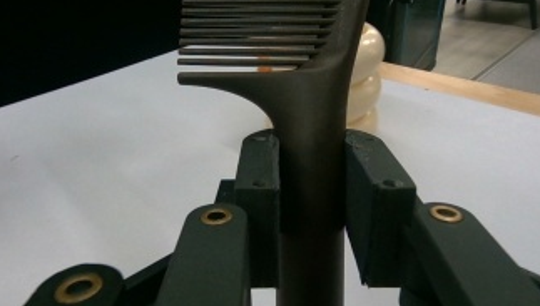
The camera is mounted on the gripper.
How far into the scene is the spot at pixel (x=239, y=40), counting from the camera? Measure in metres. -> 0.088 m.
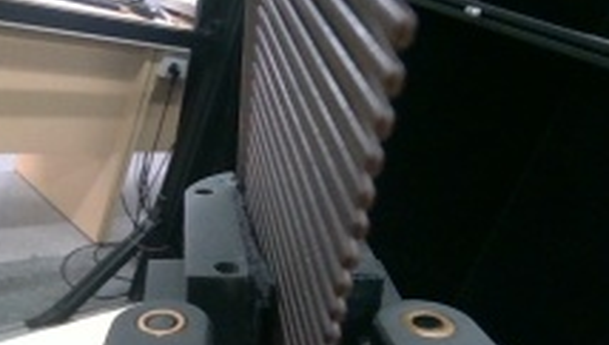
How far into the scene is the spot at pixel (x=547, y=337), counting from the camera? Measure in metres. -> 1.197 m.
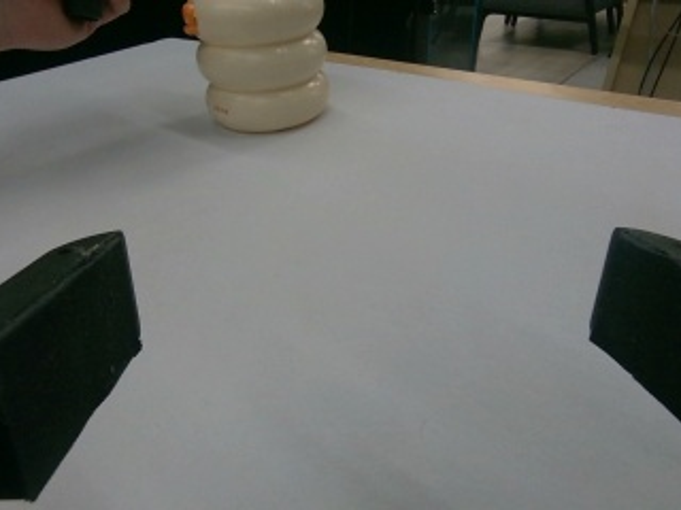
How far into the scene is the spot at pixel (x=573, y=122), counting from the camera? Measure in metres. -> 0.355 m.
